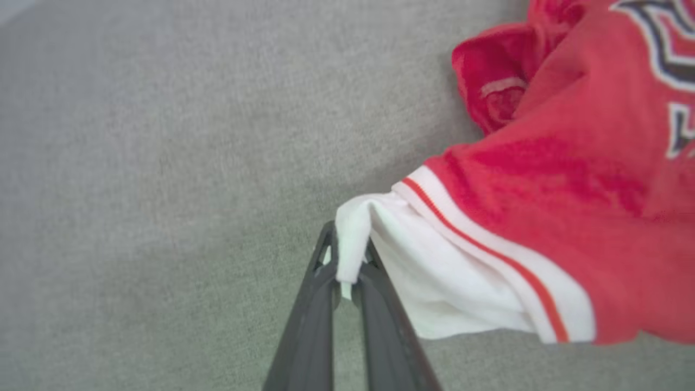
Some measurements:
From this vantage point, how far off is pixel (251, 83)? Use a full sentence. Pixel (251, 83) has a depth from the camera of 6.5 inches.
Work out how far pixel (344, 55) is from the camera's viewpoint. Use a full sentence. From where the picture was taken, pixel (344, 55) is about 6.5 inches away.
Depth of pixel (210, 113) from the viewer? Use a full sentence. Pixel (210, 113) appears at a camera distance of 6.4 inches.
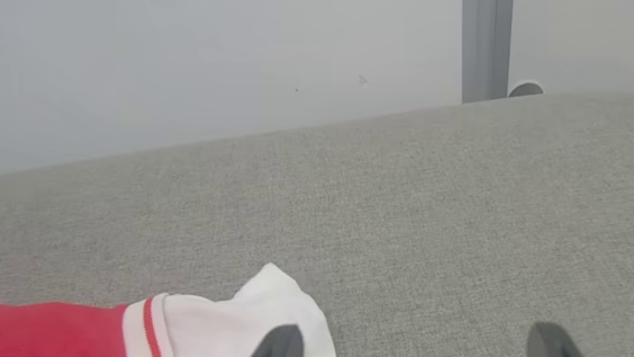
From this vantage point, how far off is the cushion seen at (583, 213)? Use a full sentence. The cushion seen at (583, 213) has a depth from the camera of 11.2 inches.
Work out how far pixel (500, 338) is from the camera's viewpoint. Use a full sentence. From where the picture was taken, pixel (500, 338) is about 8.9 inches away.
Depth of pixel (109, 292) from the viewer? Use a full sentence. Pixel (109, 292) appears at a camera distance of 11.1 inches.
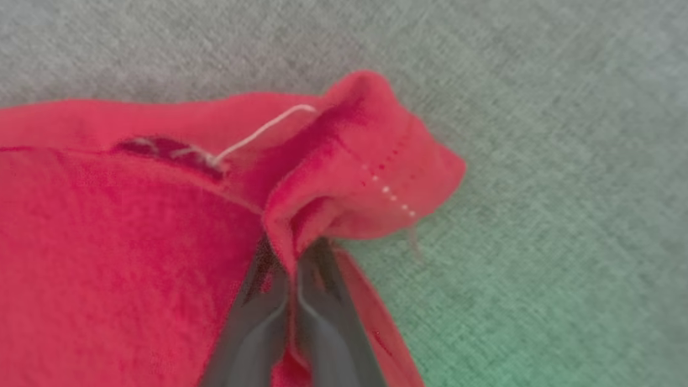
From this vantage point, how far off is pixel (548, 159)? Use a full sentence. Pixel (548, 159) has a depth from the camera of 3.9 inches.
Work out how far pixel (507, 48) is from the camera's viewpoint. Use a full sentence. From where the picture was taken, pixel (507, 48) is about 3.8 inches away.
Depth of pixel (635, 324) from the viewer? Use a full sentence. Pixel (635, 324) appears at a camera distance of 4.1 inches.
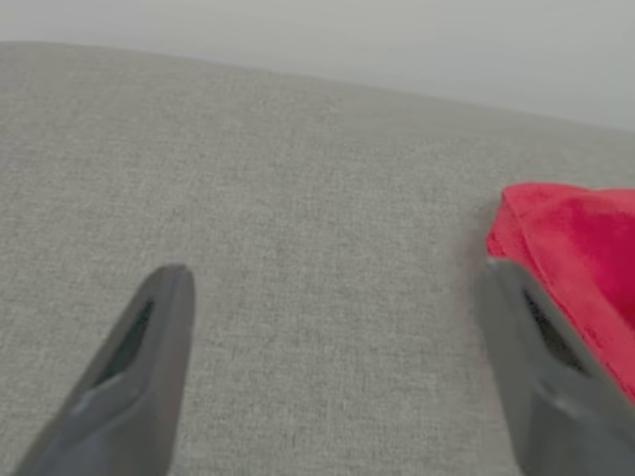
From this vantage point, how far off is pixel (38, 280)? Use a full sentence. Pixel (38, 280) has a depth from the camera of 11.8 inches.
Work out how far pixel (101, 112) is from the camera's viewpoint. Use a full sentence. From where the picture was taken, pixel (101, 112) is about 16.1 inches away.
Depth of pixel (118, 268) from the viewer? Use a full sentence. Pixel (118, 268) appears at a camera distance of 12.0 inches.
